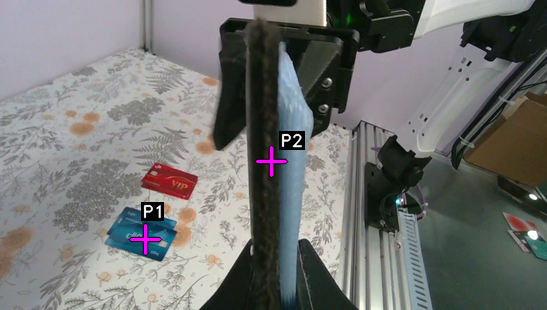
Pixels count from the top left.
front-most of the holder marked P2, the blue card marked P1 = The holder
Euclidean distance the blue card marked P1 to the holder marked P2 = 0.426 m
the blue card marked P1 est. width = 0.049 m
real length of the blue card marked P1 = 0.088 m
